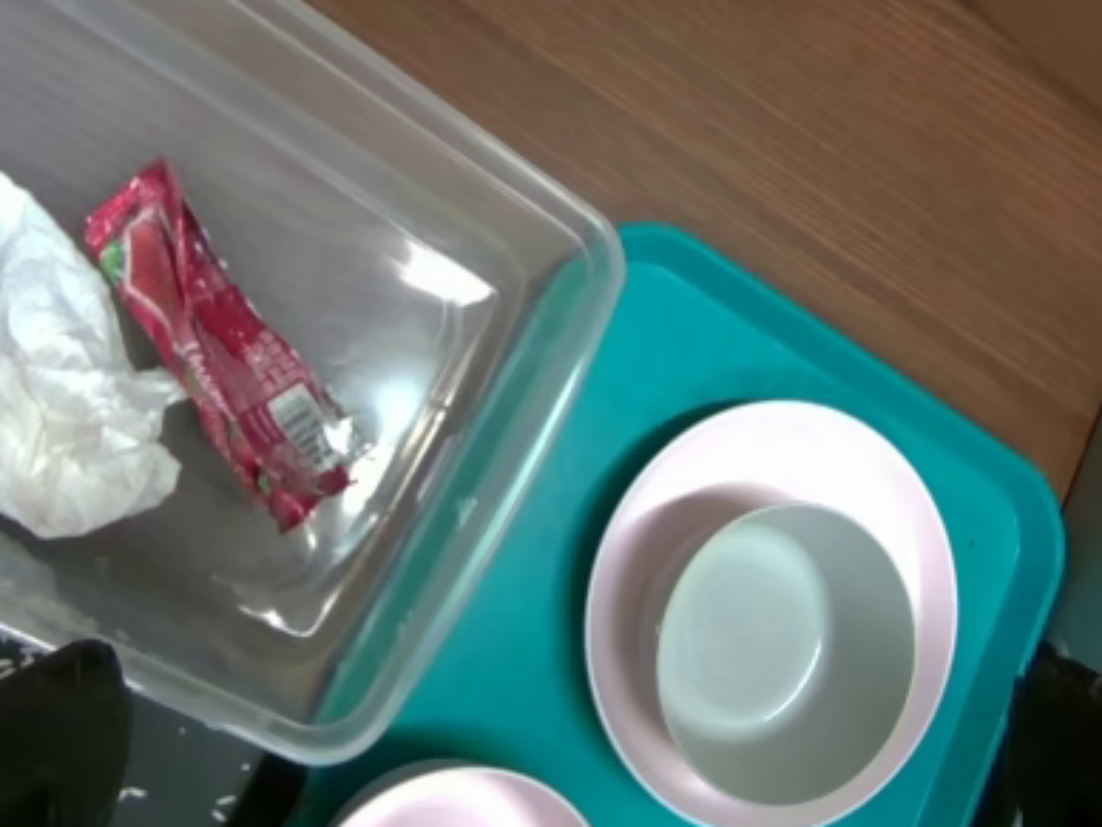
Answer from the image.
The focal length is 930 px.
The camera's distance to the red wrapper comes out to 32.1 cm.
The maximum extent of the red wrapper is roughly 12.7 cm.
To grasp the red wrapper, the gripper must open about 3.4 cm.
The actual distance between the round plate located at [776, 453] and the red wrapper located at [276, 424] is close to 21.7 cm.
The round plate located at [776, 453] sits 41.6 cm from the camera.
